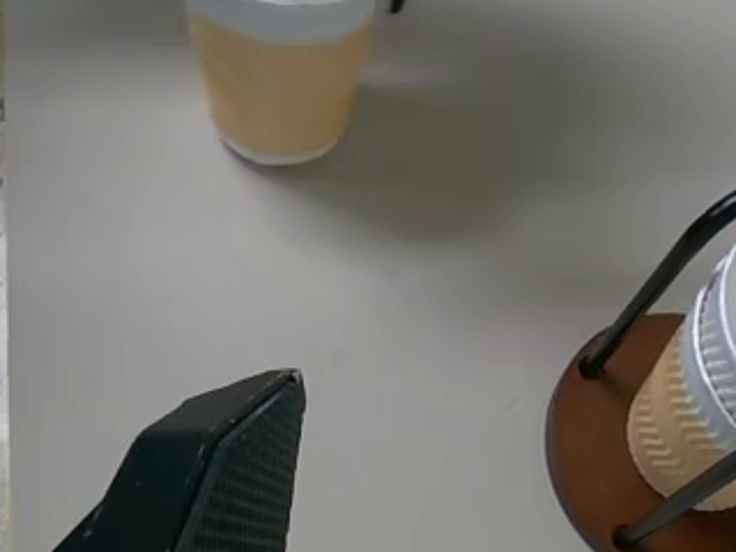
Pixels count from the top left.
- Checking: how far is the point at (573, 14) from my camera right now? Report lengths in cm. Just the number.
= 41.5
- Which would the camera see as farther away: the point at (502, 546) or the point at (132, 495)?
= point at (502, 546)
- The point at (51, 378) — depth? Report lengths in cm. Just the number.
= 32.2
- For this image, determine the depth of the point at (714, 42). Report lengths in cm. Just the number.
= 41.8
